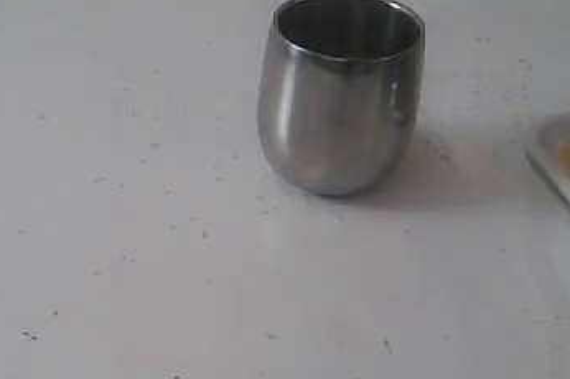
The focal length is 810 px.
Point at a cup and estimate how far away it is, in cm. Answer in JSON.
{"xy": [340, 93], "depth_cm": 36.1}
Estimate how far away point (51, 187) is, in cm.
40.5
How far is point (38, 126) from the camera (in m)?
0.45
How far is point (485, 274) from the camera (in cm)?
36.4
